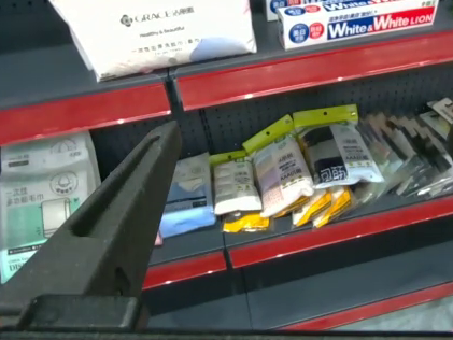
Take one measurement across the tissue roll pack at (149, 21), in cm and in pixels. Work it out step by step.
Physical span ≈ 19.9 cm
Opposite edges: (72, 32), (250, 9)
Span in pixels = √((250 − 72)² + (32 − 9)²) = 179 px
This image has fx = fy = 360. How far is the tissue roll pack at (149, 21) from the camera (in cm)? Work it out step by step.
Depth = focal length × physical span ÷ span in pixels = 360 × 19.9 ÷ 179 = 40.0 cm
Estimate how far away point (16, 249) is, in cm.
71.4
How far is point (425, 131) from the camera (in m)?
0.91
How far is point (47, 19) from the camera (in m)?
0.60
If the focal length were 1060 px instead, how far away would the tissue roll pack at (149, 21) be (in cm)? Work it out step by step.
Depth = focal length × physical span ÷ span in pixels = 1060 × 19.9 ÷ 179 = 117.8 cm
